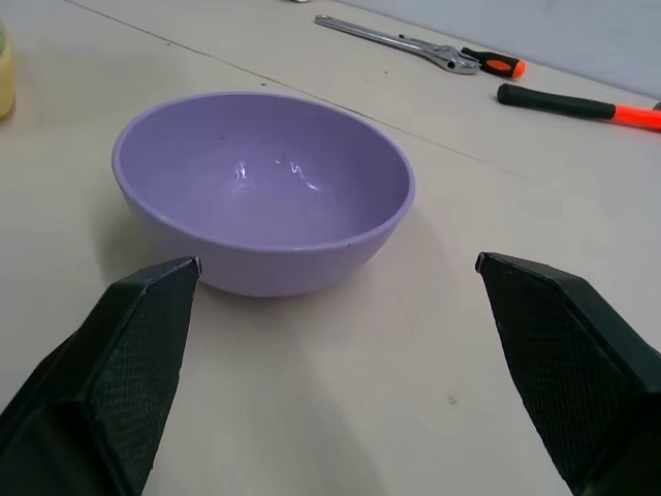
**Is point (259, 211) or is point (291, 459) the farther one from the camera?**
point (259, 211)

**Along the optical axis, what's the offset from point (609, 371) to point (395, 166)? (Unit: centimetres)**
14.3

**Between the bowl at (263, 187) and point (609, 371), how far is it? (Unit: centimetres)**
19.9

**Which sits further from the lens, point (349, 146) or point (379, 408)?**
point (349, 146)

**What's the distance from my viewpoint to the bowl at (263, 187)? (Unit: centimetres)**
23.6

**Can you tell how far point (241, 186) is from the camera? (Unit: centimetres)**
23.2

